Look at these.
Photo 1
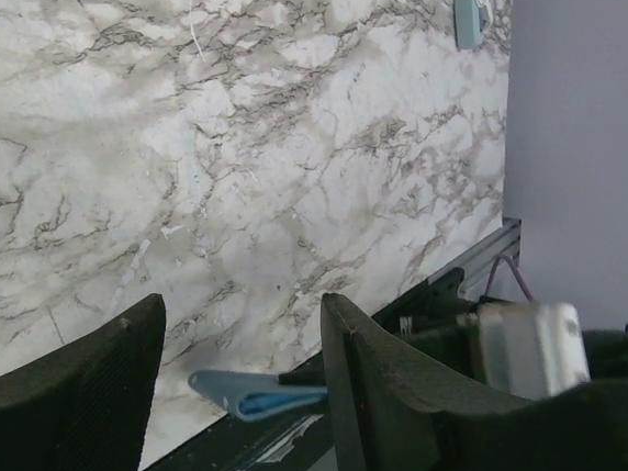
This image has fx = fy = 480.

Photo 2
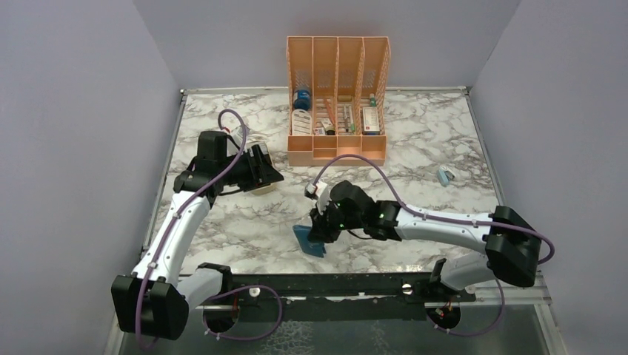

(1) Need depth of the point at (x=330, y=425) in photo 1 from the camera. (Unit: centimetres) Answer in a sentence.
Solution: Its depth is about 52.3 centimeters.
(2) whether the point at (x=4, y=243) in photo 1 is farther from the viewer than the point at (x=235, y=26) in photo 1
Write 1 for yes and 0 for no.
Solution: 0
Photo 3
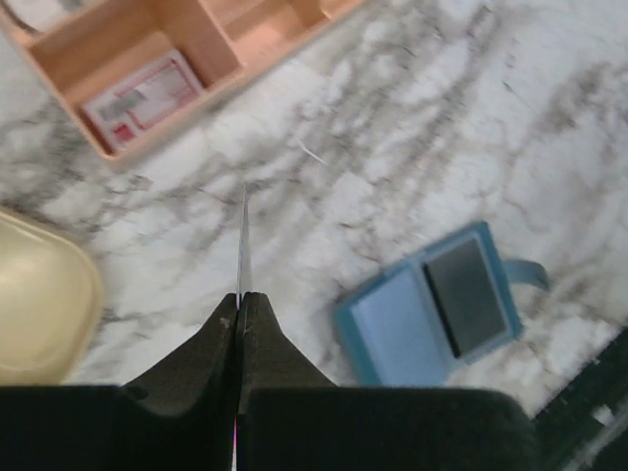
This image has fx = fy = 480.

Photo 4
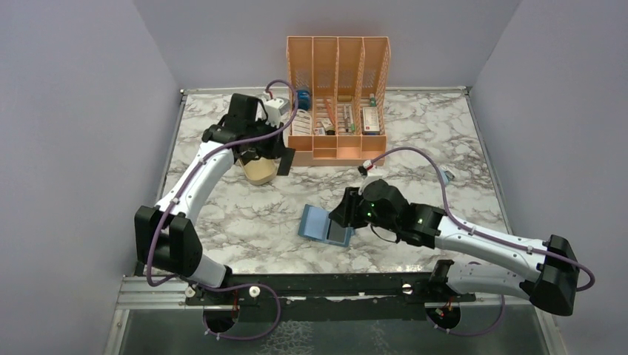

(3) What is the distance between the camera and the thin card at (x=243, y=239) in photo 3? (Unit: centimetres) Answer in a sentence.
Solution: The depth is 32.8 centimeters.
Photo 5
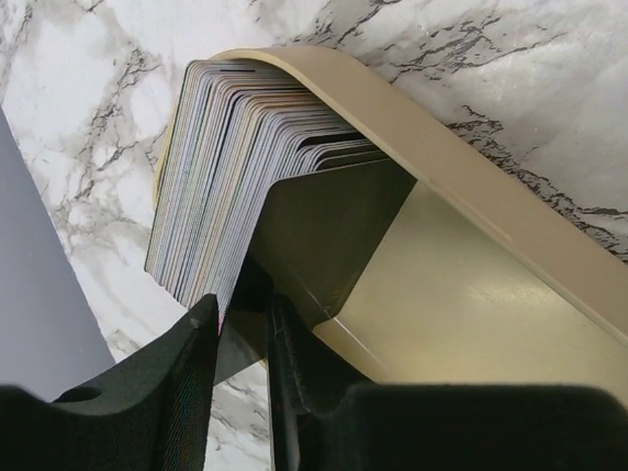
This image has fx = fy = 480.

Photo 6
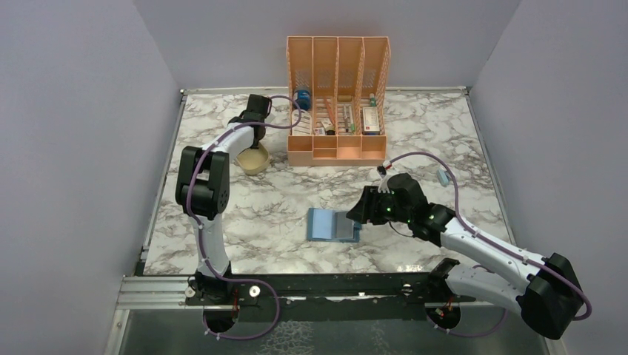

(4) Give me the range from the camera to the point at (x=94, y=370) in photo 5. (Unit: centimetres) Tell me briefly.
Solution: About 37.5 centimeters from the camera.
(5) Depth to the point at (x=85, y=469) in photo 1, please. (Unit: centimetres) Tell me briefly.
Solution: 7.7 centimeters from the camera.
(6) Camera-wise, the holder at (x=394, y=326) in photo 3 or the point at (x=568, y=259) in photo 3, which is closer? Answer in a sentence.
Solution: The holder at (x=394, y=326) in photo 3 is closer to the camera.
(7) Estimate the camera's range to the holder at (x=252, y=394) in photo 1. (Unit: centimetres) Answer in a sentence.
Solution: It's 26.4 centimeters away.
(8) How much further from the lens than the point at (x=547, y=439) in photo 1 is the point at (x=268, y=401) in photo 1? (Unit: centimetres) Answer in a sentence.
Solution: My estimate is 22.7 centimeters.
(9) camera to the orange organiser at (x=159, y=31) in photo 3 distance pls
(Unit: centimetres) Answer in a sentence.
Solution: The orange organiser at (x=159, y=31) in photo 3 sits about 29.8 centimeters away.
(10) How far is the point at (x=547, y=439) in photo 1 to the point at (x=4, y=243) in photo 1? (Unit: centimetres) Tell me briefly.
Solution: approx 28.7 centimeters
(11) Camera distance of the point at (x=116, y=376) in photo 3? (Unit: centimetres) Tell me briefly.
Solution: Around 30.3 centimeters.
